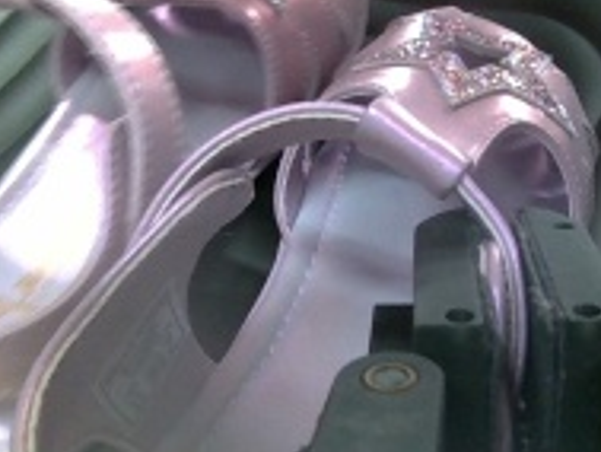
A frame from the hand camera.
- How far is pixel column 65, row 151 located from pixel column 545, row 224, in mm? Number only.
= 128
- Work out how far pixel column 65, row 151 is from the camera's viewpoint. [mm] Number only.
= 187
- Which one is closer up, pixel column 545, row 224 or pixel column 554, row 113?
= pixel column 545, row 224
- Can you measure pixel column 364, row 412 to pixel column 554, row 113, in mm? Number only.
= 89
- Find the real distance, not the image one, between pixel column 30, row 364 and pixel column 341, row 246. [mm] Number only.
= 64
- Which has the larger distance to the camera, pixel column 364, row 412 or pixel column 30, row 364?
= pixel column 30, row 364
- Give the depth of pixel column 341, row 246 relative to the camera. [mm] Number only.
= 146
